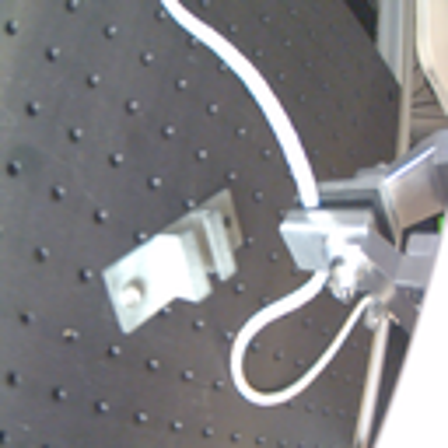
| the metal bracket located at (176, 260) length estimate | 8.6 centimetres |
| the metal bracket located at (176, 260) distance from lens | 19.3 centimetres |
